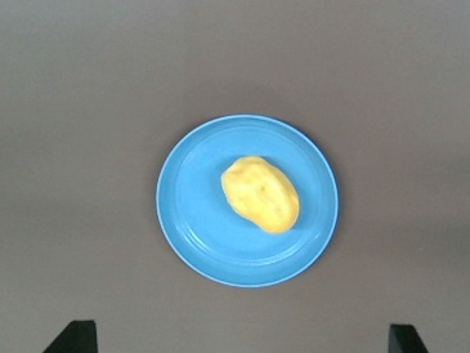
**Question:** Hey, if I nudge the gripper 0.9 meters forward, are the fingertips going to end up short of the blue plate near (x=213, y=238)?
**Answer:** no

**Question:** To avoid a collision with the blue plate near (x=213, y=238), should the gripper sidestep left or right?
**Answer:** right

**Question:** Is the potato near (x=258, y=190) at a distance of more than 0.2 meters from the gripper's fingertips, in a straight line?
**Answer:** yes

